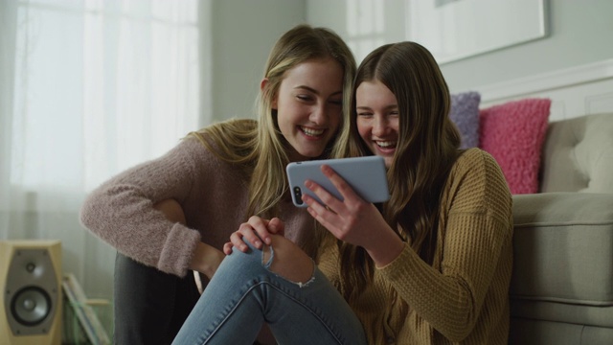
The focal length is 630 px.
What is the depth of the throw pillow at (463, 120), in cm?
205.5
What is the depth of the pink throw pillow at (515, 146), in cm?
192.2
